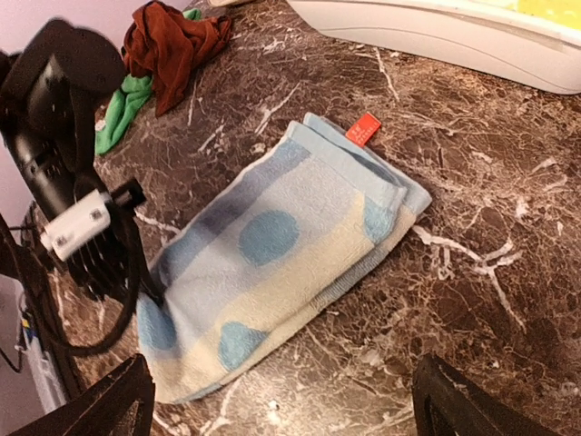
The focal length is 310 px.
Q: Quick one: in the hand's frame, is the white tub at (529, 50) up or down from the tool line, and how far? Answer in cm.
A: 12.8 centimetres up
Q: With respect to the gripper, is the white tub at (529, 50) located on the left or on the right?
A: right
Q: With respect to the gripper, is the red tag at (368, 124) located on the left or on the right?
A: right
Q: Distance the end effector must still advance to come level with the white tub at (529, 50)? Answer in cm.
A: about 11.4 centimetres
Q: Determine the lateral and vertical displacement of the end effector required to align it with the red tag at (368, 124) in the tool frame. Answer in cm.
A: 6.7 centimetres right, 5.4 centimetres up
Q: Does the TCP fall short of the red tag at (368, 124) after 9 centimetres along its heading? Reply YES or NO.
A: YES
